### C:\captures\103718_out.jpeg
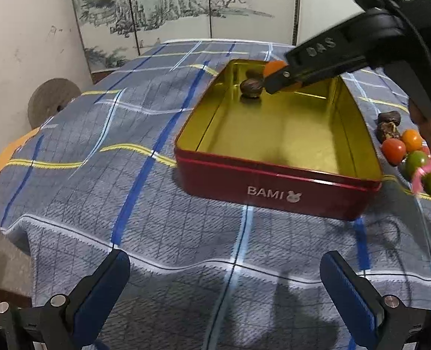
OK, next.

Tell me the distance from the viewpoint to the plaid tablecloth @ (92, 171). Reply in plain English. The distance from the camera to the plaid tablecloth @ (92, 171) is 19.3 centimetres.
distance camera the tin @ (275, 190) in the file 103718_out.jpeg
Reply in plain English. The tin @ (275, 190) in the file 103718_out.jpeg sits 17.4 centimetres from the camera.
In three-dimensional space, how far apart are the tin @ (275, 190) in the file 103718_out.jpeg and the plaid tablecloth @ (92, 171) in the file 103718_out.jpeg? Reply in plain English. The real-world distance between the tin @ (275, 190) in the file 103718_out.jpeg and the plaid tablecloth @ (92, 171) in the file 103718_out.jpeg is approximately 16.4 centimetres.
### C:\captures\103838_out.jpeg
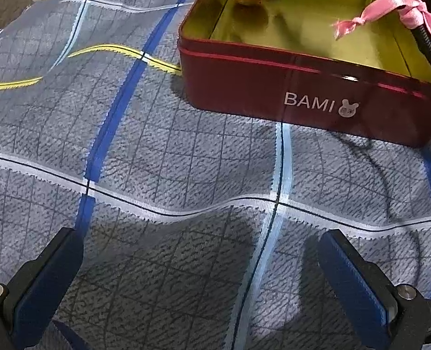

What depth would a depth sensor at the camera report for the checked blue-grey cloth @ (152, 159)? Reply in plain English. Seen from the camera, the checked blue-grey cloth @ (152, 159) lies at a depth of 15.5 centimetres.
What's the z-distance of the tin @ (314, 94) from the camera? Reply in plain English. The tin @ (314, 94) sits 14.3 centimetres from the camera.
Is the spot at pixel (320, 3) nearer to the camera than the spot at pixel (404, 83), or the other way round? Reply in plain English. Of the spot at pixel (404, 83) and the spot at pixel (320, 3), the shallower in depth is the spot at pixel (404, 83).
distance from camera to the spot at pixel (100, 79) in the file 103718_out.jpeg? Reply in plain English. The camera sees the spot at pixel (100, 79) in the file 103718_out.jpeg at a depth of 151.6 centimetres.
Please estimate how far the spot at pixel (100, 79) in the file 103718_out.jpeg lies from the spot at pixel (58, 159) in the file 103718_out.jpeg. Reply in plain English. A string stretched from the spot at pixel (100, 79) in the file 103718_out.jpeg to the spot at pixel (58, 159) in the file 103718_out.jpeg would measure 160.4 centimetres.
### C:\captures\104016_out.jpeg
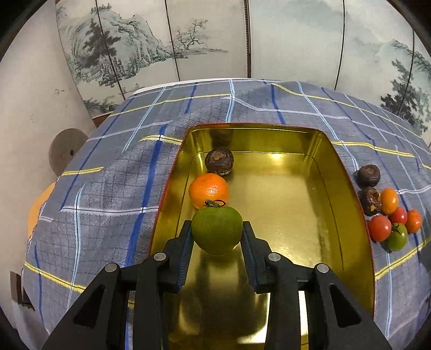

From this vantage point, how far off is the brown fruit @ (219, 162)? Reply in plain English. The brown fruit @ (219, 162) sits 18.9 centimetres from the camera.
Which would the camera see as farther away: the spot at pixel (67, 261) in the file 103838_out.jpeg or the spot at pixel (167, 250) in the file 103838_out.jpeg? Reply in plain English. Of the spot at pixel (67, 261) in the file 103838_out.jpeg and the spot at pixel (167, 250) in the file 103838_out.jpeg, the more distant from the viewpoint is the spot at pixel (167, 250) in the file 103838_out.jpeg.
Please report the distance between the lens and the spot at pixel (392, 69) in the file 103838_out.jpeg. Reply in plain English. The z-distance from the camera to the spot at pixel (392, 69) in the file 103838_out.jpeg is 19.4 centimetres.
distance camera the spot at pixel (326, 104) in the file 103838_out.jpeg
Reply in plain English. From where the picture was taken, the spot at pixel (326, 104) in the file 103838_out.jpeg is about 14.7 centimetres away.
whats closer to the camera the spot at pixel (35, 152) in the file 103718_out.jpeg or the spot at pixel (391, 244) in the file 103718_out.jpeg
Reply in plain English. Comparing the spot at pixel (35, 152) in the file 103718_out.jpeg and the spot at pixel (391, 244) in the file 103718_out.jpeg, the smaller distance from the camera belongs to the spot at pixel (391, 244) in the file 103718_out.jpeg.
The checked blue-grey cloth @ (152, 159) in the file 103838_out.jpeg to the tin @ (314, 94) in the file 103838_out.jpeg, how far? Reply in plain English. The straight-line distance between the checked blue-grey cloth @ (152, 159) in the file 103838_out.jpeg and the tin @ (314, 94) in the file 103838_out.jpeg is 9.6 centimetres.
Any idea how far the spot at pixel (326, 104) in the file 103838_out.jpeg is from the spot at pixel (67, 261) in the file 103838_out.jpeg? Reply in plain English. In the real scene, the spot at pixel (326, 104) in the file 103838_out.jpeg and the spot at pixel (67, 261) in the file 103838_out.jpeg are separated by 14.7 centimetres, point to point.
